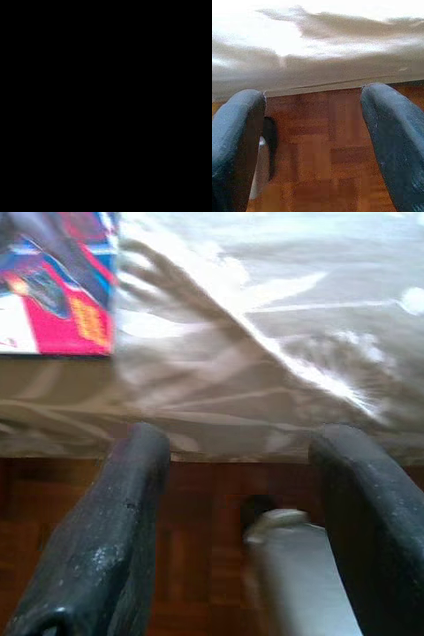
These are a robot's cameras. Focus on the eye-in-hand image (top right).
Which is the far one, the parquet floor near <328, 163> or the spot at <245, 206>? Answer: the parquet floor near <328, 163>
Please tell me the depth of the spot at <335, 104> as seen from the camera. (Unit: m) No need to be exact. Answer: 0.73 m
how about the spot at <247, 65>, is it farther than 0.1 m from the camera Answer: yes
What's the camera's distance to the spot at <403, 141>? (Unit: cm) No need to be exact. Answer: 6 cm
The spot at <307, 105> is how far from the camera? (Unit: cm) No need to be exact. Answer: 73 cm
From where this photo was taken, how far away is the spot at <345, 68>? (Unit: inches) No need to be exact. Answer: 10 in
